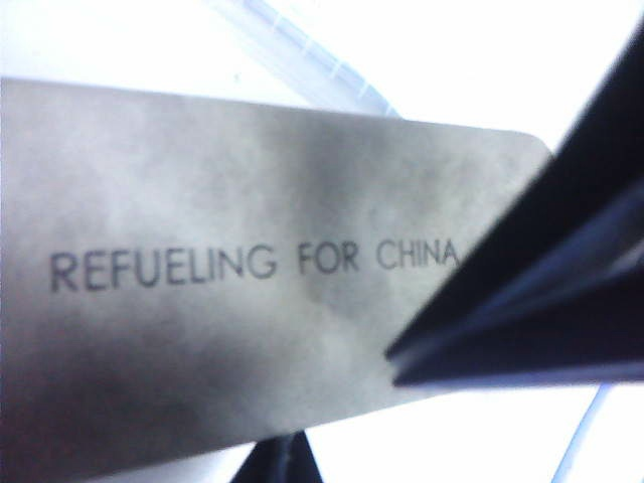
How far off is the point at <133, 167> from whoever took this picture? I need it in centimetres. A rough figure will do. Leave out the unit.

8

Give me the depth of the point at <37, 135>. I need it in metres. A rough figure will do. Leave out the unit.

0.07

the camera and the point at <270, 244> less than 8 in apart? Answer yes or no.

yes

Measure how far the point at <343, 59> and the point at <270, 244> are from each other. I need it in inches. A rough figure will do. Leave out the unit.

3

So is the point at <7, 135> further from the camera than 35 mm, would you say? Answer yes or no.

yes

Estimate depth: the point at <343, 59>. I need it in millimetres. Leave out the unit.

134

